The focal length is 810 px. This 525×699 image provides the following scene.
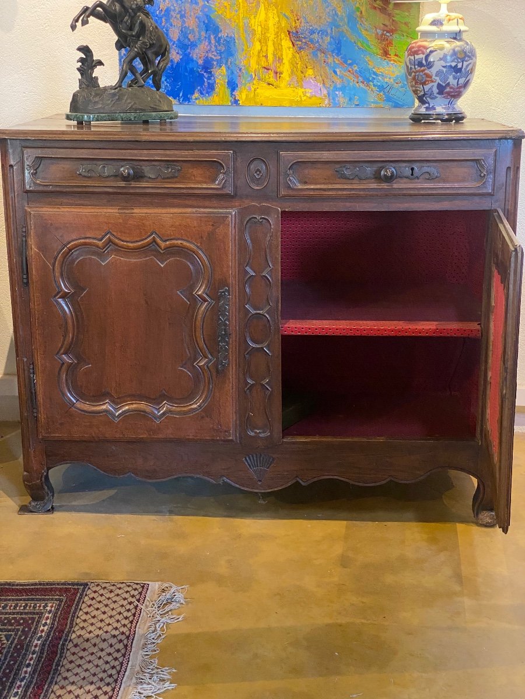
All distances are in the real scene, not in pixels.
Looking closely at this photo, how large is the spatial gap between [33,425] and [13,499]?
0.30m

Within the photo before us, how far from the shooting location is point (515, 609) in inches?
69.5

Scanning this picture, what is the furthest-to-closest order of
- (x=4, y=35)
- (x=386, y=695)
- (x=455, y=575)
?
(x=4, y=35) > (x=455, y=575) > (x=386, y=695)

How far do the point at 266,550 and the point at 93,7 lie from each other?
1472 mm

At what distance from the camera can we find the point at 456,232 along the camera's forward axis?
98.0 inches

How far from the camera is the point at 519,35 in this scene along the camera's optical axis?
2.50 meters

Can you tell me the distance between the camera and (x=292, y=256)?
2576mm

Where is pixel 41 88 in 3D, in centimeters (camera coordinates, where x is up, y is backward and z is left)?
(83, -259, 70)

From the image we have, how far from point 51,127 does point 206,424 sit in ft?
2.75

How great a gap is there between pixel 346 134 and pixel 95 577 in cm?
119

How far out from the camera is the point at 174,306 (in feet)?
6.63

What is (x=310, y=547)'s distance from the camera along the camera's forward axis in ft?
6.66

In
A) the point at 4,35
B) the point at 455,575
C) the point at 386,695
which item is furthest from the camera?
the point at 4,35

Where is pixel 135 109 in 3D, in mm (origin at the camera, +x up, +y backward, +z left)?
(648, -2197, 342)

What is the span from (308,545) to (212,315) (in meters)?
0.62

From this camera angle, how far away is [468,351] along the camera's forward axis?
8.09 feet

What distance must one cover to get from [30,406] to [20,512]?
320 mm

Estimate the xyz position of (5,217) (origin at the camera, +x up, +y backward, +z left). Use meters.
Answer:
(0.32, -1.99, 0.63)

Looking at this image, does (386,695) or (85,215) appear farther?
(85,215)

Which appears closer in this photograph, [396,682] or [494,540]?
[396,682]

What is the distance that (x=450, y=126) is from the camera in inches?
81.0

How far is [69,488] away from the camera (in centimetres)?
236

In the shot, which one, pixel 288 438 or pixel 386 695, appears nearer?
pixel 386 695
